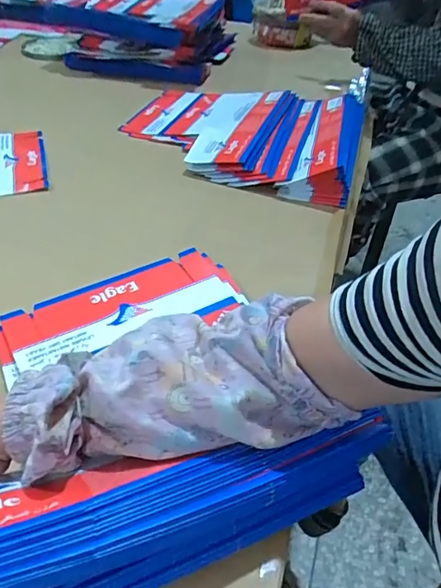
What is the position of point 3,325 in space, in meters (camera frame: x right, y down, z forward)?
(-0.227, 0.033, 0.493)

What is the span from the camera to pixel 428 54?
960 millimetres

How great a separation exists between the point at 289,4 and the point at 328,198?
41.9 cm

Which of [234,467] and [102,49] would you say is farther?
[102,49]

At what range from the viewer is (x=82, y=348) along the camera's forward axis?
0.48 m

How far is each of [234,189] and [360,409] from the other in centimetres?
51.2

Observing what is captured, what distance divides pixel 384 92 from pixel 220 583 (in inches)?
50.38

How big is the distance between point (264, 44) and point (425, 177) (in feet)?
2.47

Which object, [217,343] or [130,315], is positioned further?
[130,315]

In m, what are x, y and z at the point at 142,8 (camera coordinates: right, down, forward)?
(-0.181, -0.663, 1.095)

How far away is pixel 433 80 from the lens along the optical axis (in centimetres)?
98.6

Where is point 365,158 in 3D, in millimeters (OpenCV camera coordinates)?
(288, -268, 937)

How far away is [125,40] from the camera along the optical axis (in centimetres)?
103.2

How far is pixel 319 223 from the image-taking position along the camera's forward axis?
766mm

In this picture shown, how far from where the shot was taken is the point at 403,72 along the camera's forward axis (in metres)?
1.01

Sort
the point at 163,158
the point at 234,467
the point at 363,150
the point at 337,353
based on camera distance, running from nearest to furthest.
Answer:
the point at 337,353 → the point at 234,467 → the point at 163,158 → the point at 363,150

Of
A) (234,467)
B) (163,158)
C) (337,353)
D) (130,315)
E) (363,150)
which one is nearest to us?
(337,353)

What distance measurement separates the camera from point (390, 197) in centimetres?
102.2

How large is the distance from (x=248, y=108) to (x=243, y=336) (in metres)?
0.73

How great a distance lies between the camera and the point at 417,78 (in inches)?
39.31

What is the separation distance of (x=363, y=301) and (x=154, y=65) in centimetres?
97.3

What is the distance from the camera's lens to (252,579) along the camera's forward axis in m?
0.33

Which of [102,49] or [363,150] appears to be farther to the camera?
[102,49]
